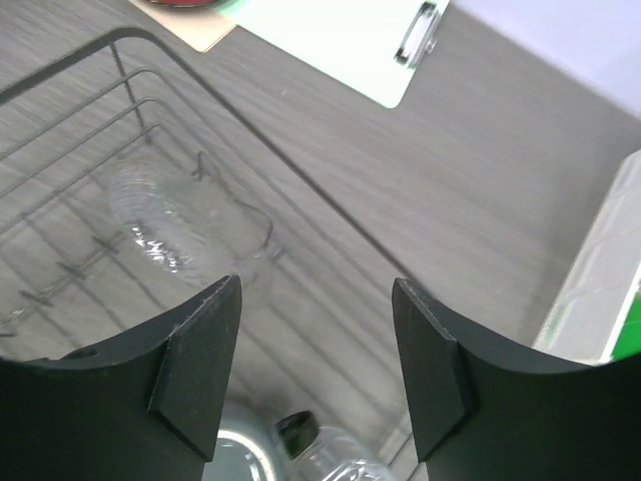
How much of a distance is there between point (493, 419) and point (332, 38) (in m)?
0.473

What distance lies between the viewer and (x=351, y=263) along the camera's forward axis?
0.387m

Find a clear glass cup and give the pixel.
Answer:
[346,466]

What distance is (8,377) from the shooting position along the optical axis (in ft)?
0.140

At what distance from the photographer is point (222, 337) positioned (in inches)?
4.79

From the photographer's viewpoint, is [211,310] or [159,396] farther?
[211,310]

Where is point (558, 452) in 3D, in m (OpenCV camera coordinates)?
(0.031, 0.028, 0.050)

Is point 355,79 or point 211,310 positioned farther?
point 355,79

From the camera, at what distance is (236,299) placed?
141mm

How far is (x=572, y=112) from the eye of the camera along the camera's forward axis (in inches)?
20.33

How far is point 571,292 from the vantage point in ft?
1.366

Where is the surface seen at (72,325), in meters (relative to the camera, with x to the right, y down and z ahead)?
(-0.204, 0.070, 0.318)

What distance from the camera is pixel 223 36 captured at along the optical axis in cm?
42.6

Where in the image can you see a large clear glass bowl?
[170,215]

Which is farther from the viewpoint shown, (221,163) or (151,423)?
(221,163)

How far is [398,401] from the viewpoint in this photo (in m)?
0.360

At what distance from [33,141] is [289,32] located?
285mm

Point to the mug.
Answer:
(235, 456)

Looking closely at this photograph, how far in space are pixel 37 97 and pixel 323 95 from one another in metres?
0.278

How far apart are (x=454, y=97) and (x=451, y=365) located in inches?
18.26
